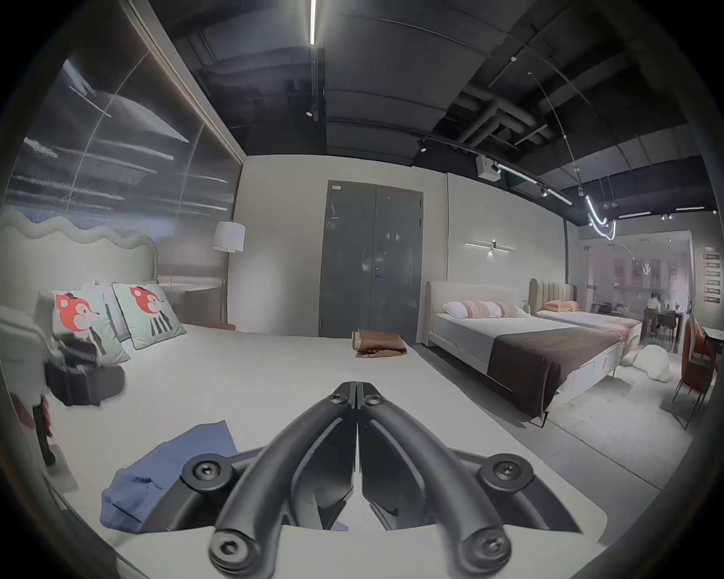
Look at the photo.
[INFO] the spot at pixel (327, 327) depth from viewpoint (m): 2.97
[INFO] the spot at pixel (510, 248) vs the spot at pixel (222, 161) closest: spot at pixel (222, 161)
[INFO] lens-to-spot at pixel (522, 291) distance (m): 3.35
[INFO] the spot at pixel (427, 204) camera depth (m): 3.06
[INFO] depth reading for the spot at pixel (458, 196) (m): 3.11
